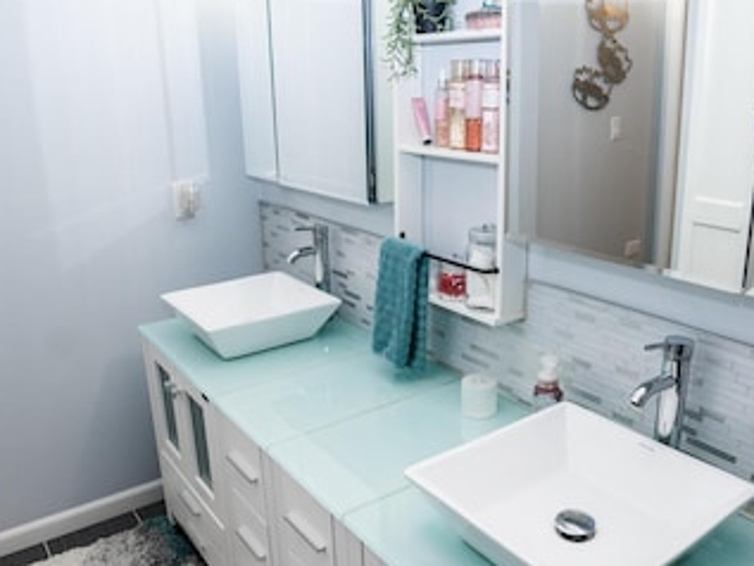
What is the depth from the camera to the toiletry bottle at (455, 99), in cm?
167.0
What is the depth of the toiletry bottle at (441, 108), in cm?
173.1
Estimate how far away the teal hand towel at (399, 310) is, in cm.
189.4
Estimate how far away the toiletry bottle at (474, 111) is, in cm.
163.1
